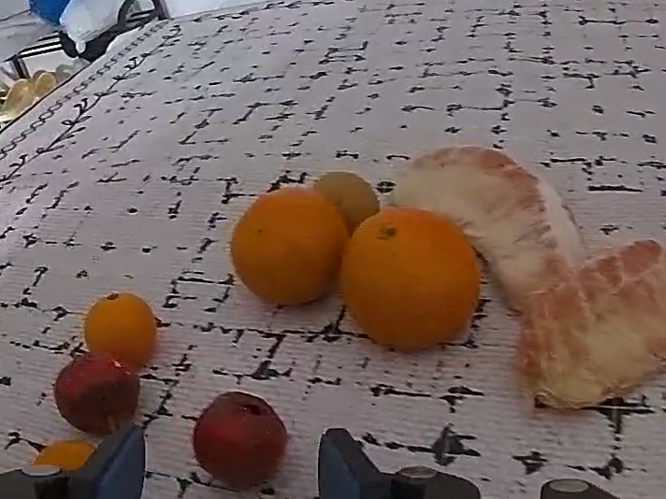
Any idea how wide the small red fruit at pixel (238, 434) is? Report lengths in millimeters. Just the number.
23
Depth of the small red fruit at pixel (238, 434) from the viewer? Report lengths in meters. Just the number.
0.171
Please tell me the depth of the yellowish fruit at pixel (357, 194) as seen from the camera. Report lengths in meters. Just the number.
0.241
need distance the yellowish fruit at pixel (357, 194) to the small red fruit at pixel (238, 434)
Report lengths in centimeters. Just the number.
10.6
